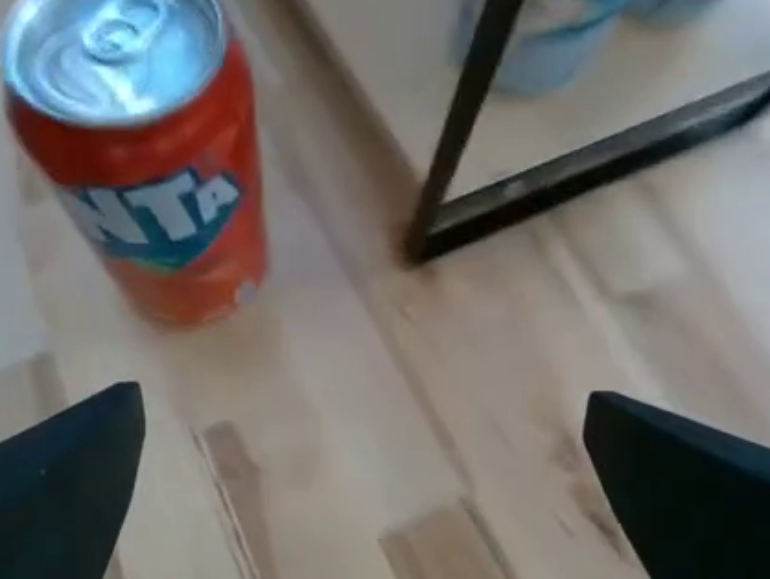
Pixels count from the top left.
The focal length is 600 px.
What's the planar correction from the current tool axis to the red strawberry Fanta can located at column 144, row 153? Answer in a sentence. The alignment correction needed for the red strawberry Fanta can located at column 144, row 153 in the gripper's frame is 5 cm to the left and 4 cm up.
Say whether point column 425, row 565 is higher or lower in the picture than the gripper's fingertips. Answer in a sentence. In the picture, point column 425, row 565 appears lower than the gripper's fingertips.
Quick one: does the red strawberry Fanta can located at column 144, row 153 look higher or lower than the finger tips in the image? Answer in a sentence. The red strawberry Fanta can located at column 144, row 153 is higher in the image.
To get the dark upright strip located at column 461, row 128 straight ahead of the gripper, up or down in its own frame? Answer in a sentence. For pointing at the dark upright strip located at column 461, row 128, the required vertical shift in the gripper's frame is up.
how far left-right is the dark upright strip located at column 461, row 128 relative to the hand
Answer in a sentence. Measured left/right from the fingertips, the dark upright strip located at column 461, row 128 sits 3 cm to the right.
